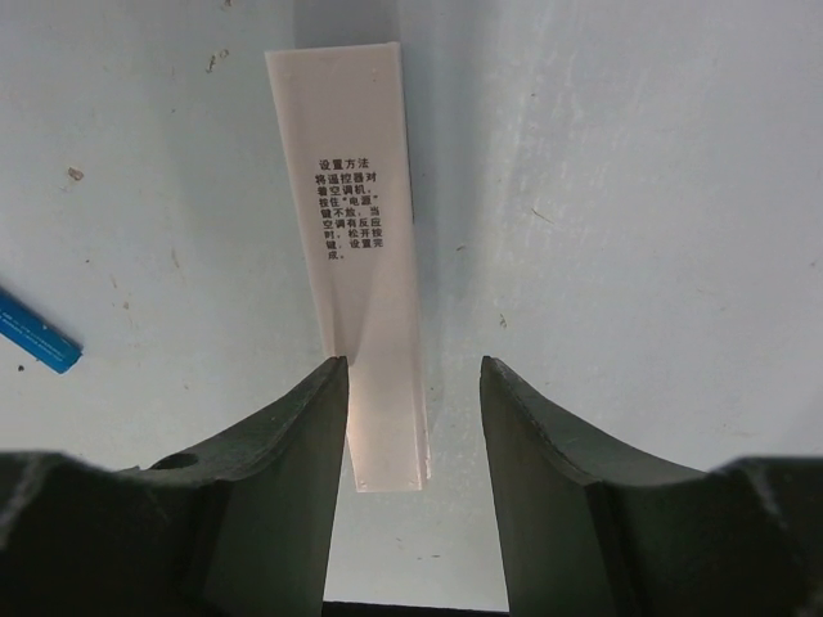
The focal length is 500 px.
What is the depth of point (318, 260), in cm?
13.2
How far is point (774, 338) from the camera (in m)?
0.18
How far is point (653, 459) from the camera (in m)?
0.08
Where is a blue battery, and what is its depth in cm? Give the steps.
Pixel: (21, 327)
Edges: (22, 347), (42, 320)
Apparent size = √((42 − 22)² + (347 − 320)²) = 34 px
Actual size ≈ 1.1 cm
Depth = focal length × actual size / apparent size = 500 × 1.1 / 34 = 16.2 cm
